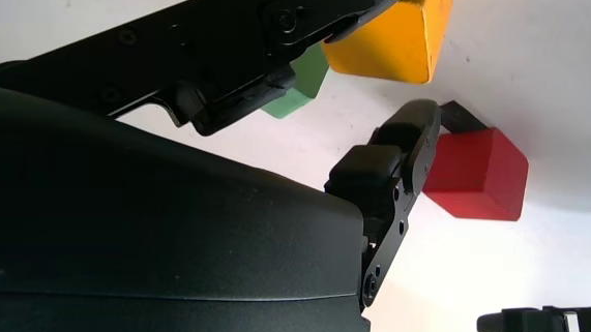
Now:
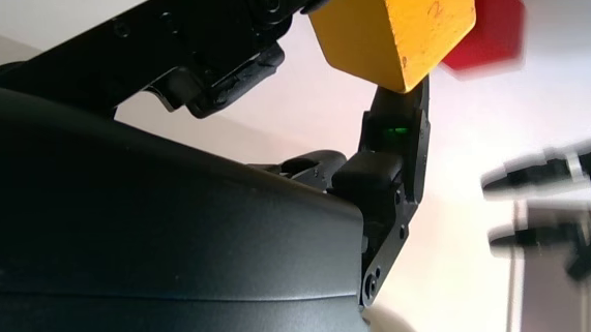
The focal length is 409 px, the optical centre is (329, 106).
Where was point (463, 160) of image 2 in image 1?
[456, 275]
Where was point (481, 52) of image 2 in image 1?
[481, 206]
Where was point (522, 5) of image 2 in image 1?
[525, 159]
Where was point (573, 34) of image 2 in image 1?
[574, 193]
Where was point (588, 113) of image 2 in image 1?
[586, 260]
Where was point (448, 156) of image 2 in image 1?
[441, 269]
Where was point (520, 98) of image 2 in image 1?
[518, 234]
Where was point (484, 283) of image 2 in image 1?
out of view
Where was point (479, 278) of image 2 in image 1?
out of view
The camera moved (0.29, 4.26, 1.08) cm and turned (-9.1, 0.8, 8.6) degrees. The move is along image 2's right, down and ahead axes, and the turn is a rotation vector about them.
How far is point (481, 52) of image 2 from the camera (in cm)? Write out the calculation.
Same point in image 1: (481, 206)
Lens distortion: small
Without the rotation = (481, 206) rotated by (9.1, -0.8, -8.6) degrees = (479, 117)
Disparity in y = 117 - 52 = 65 px
Pixels from centre = 117 - 106 = 11 px
Depth = (focal length * move down - pixels from centre * move ahead) / disparity = (409 * 4.26 - 11 * 1.08) / 65 = (1742.34 - 11.88) / 65 = 1730.46 / 65 = 26.6 cm
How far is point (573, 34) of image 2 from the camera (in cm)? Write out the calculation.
Same point in image 1: (574, 193)
Lens distortion: small
Without the rotation = (574, 193) rotated by (9.1, -0.8, -8.6) degrees = (568, 91)
Disparity in y = 91 - 34 = 57 px
Pixels from centre = 91 - 106 = -15 px
Depth = (focal length * move down - pixels from centre * move ahead) / disparity = (409 * 4.26 - (-15) * 1.08) / 57 = (1742.34 - (-16.2)) / 57 = 1758.54 / 57 = 30.9 cm
